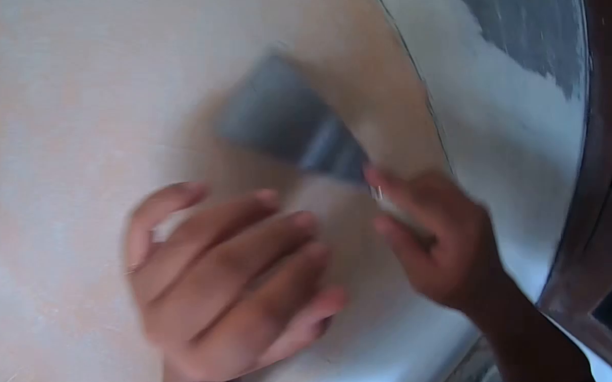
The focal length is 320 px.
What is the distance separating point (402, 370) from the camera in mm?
640

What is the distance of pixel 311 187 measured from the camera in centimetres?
28.3

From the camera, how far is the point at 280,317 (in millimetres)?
118

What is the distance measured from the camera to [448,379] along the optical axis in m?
1.101

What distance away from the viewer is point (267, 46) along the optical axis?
21.1 cm
